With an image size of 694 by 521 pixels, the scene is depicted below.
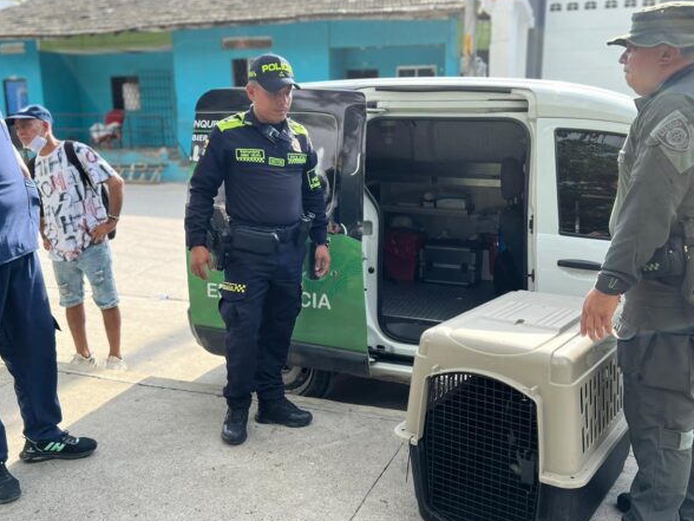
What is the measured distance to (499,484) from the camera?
246cm

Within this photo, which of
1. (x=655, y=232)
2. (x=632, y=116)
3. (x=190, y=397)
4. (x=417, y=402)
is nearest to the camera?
(x=655, y=232)

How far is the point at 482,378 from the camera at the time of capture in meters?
2.46

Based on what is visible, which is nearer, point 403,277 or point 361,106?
point 361,106

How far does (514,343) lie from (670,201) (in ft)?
2.32

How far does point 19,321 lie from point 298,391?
162cm

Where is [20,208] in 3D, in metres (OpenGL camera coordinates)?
(-1.41, 0.23, -2.95)

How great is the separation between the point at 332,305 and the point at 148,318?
3.03 m

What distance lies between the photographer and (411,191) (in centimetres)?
546

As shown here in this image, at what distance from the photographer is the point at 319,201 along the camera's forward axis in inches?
138

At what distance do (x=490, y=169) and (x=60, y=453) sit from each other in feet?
11.6

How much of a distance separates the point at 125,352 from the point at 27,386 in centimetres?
208

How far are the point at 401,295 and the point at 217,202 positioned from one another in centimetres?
171

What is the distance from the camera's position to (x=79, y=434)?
3.52m

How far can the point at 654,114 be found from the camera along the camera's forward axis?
210cm

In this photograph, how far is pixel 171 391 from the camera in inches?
159

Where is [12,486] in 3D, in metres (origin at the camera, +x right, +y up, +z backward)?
(-1.43, -0.96, -2.92)

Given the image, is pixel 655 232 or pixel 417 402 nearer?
pixel 655 232

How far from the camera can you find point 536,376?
229 centimetres

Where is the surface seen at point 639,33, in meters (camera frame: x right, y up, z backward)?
(0.97, 0.75, -2.19)

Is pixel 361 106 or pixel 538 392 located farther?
pixel 361 106

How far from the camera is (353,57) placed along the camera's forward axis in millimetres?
16374

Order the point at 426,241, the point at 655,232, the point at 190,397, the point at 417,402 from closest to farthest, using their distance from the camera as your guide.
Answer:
the point at 655,232, the point at 417,402, the point at 190,397, the point at 426,241
